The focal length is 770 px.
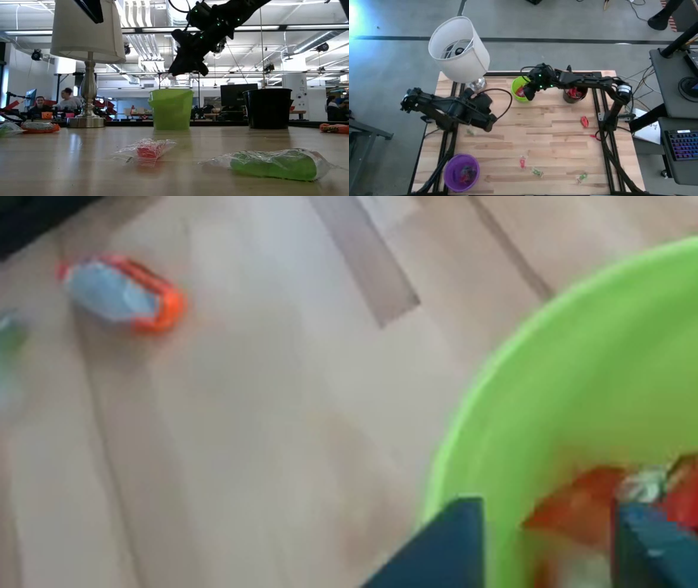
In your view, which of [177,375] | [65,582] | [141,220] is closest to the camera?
[65,582]

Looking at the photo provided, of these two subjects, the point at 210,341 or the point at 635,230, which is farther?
the point at 210,341

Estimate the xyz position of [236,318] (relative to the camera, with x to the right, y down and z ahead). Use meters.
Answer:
(-0.053, -0.036, 0.399)

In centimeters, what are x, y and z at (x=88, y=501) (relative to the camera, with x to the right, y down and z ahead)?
(-11.7, 5.1, 38.4)

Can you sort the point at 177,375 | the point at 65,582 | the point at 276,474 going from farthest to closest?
1. the point at 177,375
2. the point at 65,582
3. the point at 276,474

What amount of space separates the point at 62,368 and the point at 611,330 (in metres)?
0.32

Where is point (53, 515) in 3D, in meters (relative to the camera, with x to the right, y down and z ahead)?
(-0.134, 0.058, 0.388)

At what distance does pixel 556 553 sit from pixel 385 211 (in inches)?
9.28

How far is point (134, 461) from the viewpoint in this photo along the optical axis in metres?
0.38

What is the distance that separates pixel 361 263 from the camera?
38.1 centimetres

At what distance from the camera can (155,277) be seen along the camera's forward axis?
413 millimetres

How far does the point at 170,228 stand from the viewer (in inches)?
17.91

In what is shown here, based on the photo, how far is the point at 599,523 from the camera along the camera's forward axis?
7.72 inches

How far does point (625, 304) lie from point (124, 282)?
0.952 ft

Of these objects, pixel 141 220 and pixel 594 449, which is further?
pixel 141 220

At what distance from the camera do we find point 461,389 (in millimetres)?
322

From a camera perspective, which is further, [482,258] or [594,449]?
[482,258]

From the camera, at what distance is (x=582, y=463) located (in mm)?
214

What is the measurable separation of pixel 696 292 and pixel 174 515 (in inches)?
9.84

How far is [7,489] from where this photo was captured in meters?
0.41

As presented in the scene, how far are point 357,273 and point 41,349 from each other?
0.605ft

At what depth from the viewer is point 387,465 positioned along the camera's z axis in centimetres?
32.1

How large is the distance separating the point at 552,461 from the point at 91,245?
1.149 ft
